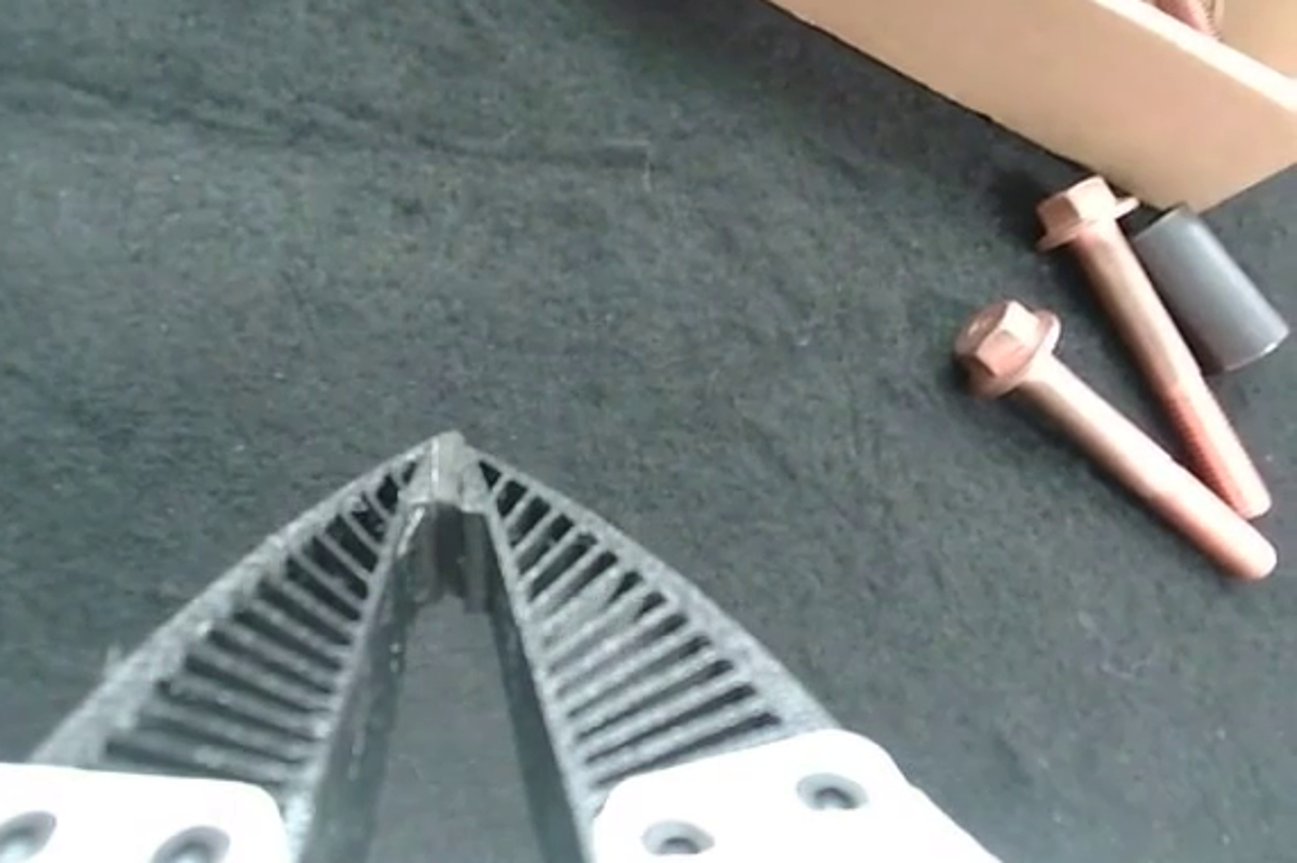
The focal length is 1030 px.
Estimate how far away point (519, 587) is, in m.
0.102
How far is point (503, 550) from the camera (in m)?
0.106
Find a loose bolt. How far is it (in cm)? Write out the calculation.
Location: (1116, 443)
Edges: (970, 323), (1250, 521)
Apparent size = √((1250 - 970)² + (521 - 323)²) = 343 px
True size ≈ 6.5 cm
Distance from the camera = focal length × true size / apparent size = 1030 × 6.5 / 343 = 19.5 cm
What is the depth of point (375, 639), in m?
0.098
